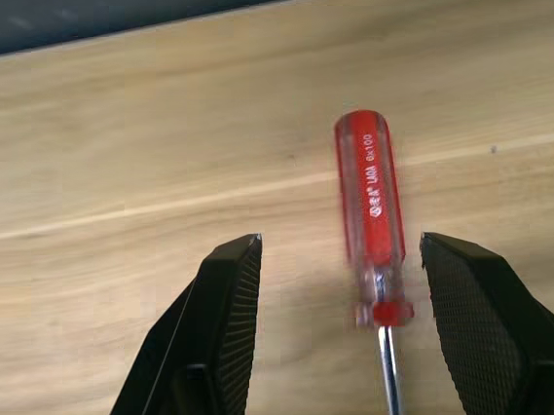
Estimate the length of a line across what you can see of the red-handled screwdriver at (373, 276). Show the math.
Physical size: about 1.7 cm
Edges: (356, 279), (401, 273)
Size in pixels = sqrt((401 - 356)^2 + (279 - 273)^2) = 45 px
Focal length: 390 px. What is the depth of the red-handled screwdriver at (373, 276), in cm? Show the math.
Distance from the camera = focal length * physical size / size in pixels = 390 * 1.7 / 45 = 14.7 cm
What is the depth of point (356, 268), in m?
0.149
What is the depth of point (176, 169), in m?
0.176
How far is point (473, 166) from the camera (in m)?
0.160
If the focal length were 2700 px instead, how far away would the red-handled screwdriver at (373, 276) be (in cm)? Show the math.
Distance from the camera = focal length * physical size / size in pixels = 2700 * 1.7 / 45 = 102.0 cm
